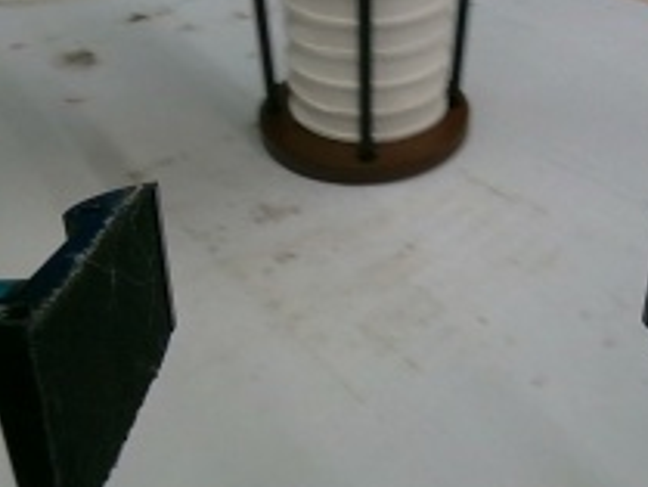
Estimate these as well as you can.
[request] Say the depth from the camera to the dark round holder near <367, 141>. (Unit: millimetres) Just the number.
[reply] 299
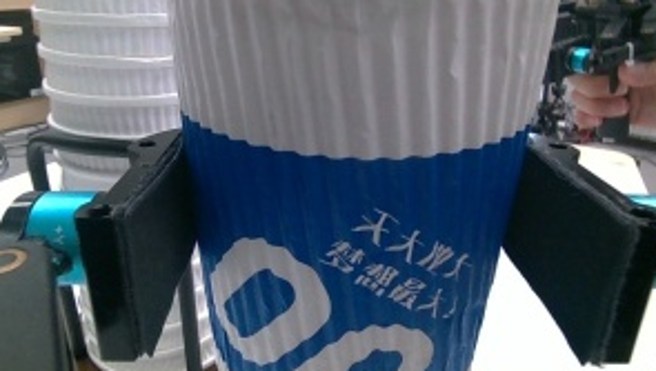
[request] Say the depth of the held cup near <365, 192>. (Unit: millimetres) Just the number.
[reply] 68
